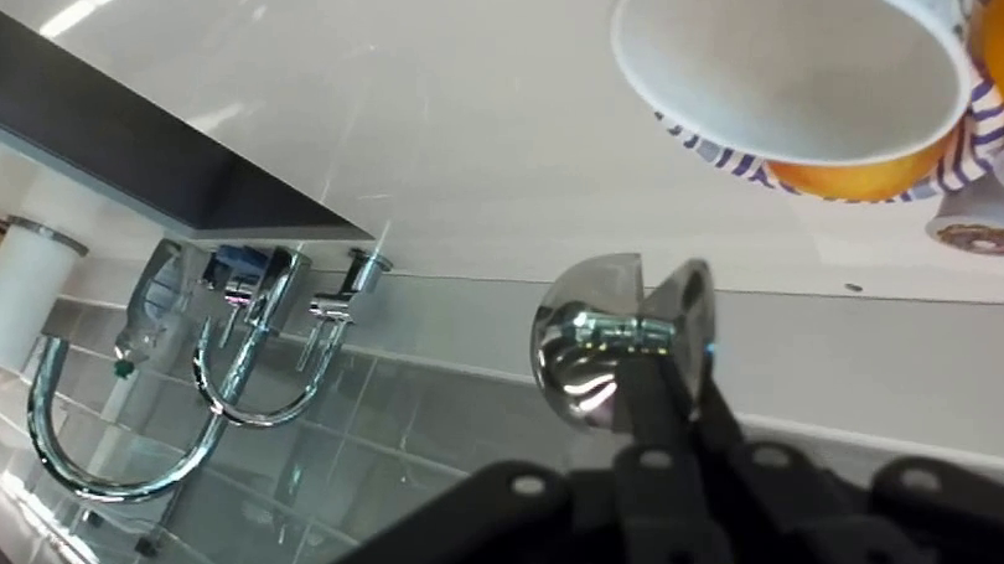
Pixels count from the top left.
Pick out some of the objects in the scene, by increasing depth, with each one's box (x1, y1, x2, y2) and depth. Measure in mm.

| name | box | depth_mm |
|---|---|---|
| orange fruit | [768, 129, 957, 202] | 361 |
| chrome faucet | [27, 248, 390, 503] | 1031 |

